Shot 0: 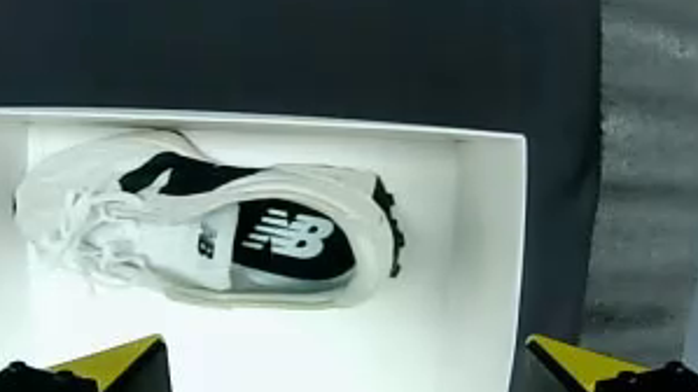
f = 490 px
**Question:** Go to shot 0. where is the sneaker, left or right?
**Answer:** left

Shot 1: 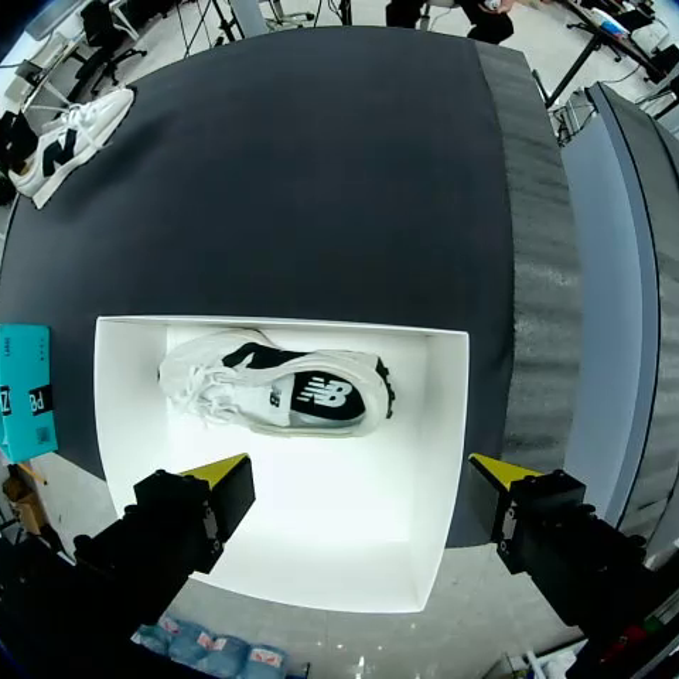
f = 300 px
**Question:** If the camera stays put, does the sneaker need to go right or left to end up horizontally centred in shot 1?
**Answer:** right

